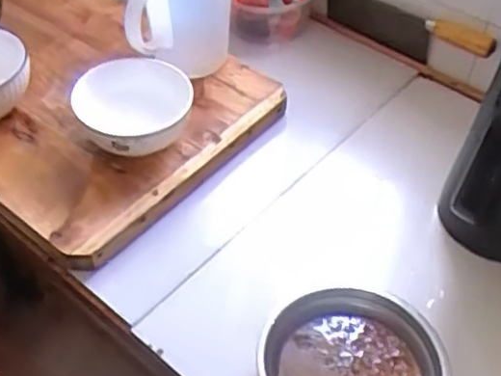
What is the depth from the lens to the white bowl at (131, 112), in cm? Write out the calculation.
Edge pixels: (70, 102), (192, 102)
Actual span across the view ~ 15.8 cm
Span in the image = 192 - 70 = 122 px
Focal length ~ 650 px
Depth = focal length * actual span / span in the image = 650 * 15.8 / 122 = 84.2 cm
